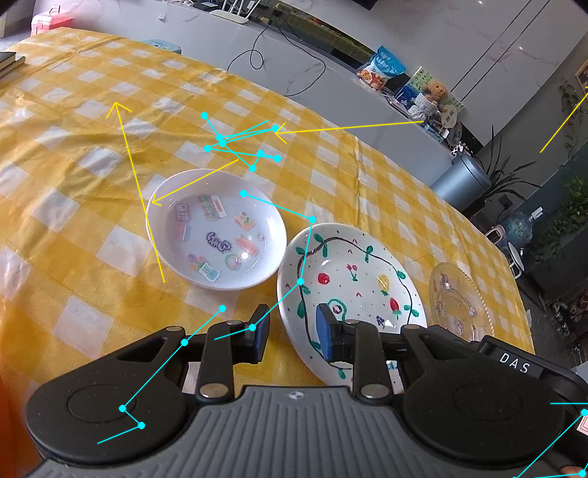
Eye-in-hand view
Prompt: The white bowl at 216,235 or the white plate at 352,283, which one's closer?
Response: white bowl

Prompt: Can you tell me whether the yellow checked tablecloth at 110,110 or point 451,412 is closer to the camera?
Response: point 451,412

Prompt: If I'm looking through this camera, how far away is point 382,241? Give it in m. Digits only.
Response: 0.282

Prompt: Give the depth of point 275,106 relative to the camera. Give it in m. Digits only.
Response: 0.346

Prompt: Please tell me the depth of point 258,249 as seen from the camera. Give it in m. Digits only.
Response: 0.192

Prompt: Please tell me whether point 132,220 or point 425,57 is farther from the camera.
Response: point 425,57

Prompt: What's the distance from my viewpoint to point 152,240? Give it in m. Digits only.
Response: 0.144

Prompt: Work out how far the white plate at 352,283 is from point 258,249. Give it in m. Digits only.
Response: 0.081

